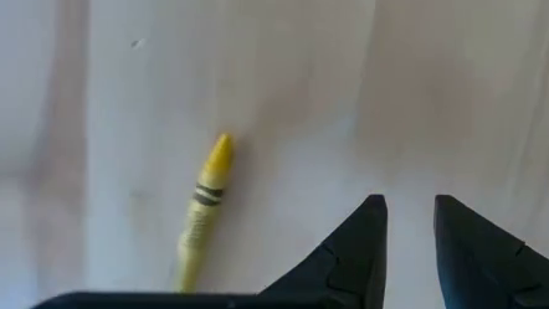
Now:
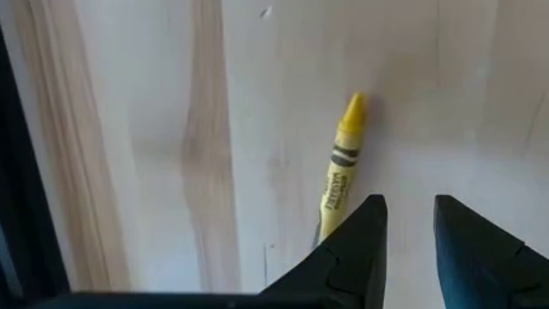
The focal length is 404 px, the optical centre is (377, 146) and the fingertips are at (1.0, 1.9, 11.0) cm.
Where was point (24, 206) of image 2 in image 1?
out of view
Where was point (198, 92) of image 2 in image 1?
[53, 115]
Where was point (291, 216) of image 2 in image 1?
[149, 251]
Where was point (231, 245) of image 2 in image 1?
[77, 279]
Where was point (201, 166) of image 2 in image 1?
[50, 194]
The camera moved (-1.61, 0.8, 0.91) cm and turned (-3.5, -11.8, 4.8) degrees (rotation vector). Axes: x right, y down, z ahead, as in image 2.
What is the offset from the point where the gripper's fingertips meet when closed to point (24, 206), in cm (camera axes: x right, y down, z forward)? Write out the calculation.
In image 1: out of view, so can't triangulate
Depth by eye: about 17.5 cm
Right of the camera: about -15.6 cm
Down from the camera: about 2.7 cm
From the fingertips = (right, down, depth) - fingertips = (-15.6, 2.7, 17.5) - (1.0, 1.9, 11.0) = (-16.6, 0.8, 6.5) cm
Between the fingers? no
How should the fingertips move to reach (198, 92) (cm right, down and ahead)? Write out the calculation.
In image 1: (53, 115)
Lens distortion: small, but the parallax is too slight for a reliable depth
Depth by eye: about 14.4 cm
Right of the camera = (x - centre x) * depth / focal length = (198 - 377) * 14.4 / 404 = -6.4 cm
Down from the camera = (y - centre y) * depth / focal length = (92 - 146) * 14.4 / 404 = -1.9 cm
From the fingertips = (right, down, depth) - fingertips = (-6.4, -1.9, 14.4) - (1.0, 1.9, 11.0) = (-7.4, -3.8, 3.4) cm
Between the fingers? no
